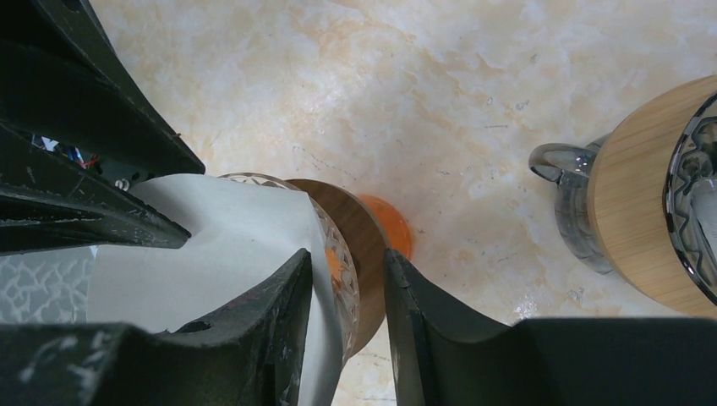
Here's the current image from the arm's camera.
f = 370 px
The straight-line distance between the surface at [99, 117] and the surface at [433, 222] is 24 centimeters.
The straight-line distance between the surface at [273, 193] and the surface at [636, 181] is 18 centimeters.
The straight-line distance between the surface at [155, 121] and the surface at [371, 233] is 10 centimeters.
From where the picture was taken, the surface at [155, 121] is about 13 centimeters away.
